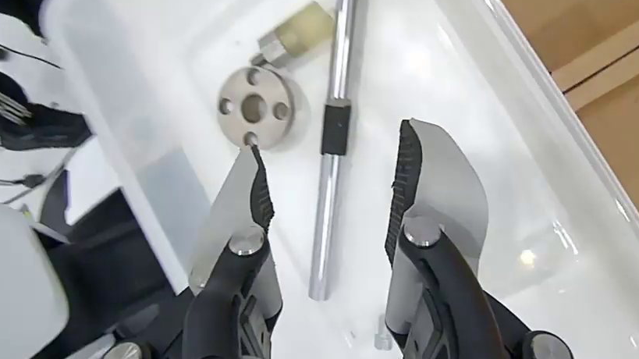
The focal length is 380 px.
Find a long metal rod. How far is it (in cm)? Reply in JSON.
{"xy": [332, 109], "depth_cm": 24.0}
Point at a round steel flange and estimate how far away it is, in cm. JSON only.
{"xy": [258, 109], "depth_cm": 25.4}
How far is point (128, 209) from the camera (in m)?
0.72
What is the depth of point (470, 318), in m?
0.07
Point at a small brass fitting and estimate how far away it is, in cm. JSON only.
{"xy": [296, 26], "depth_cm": 23.9}
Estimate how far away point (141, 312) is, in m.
0.68
